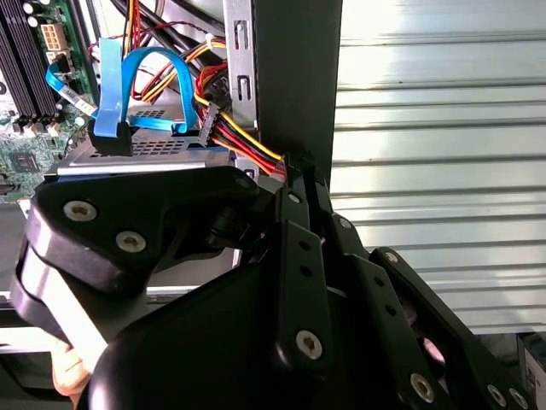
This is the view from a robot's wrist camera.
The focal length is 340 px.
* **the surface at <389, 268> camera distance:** 113 millimeters
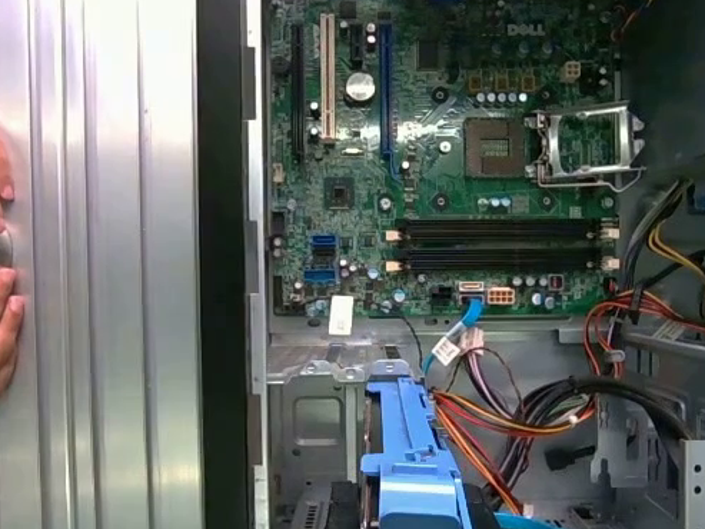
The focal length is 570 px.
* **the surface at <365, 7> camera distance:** 406 millimeters
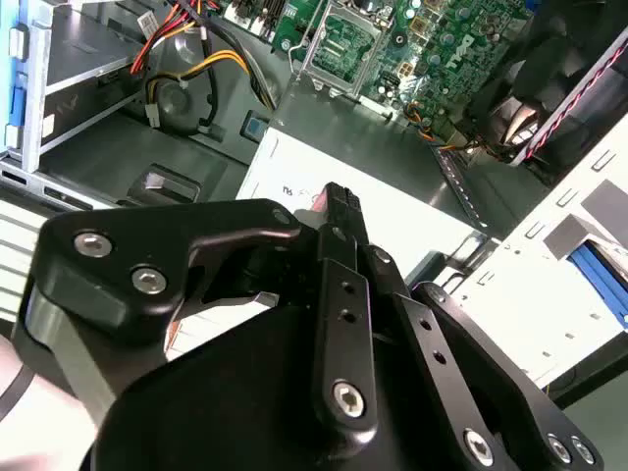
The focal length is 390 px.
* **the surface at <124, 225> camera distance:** 82 millimeters
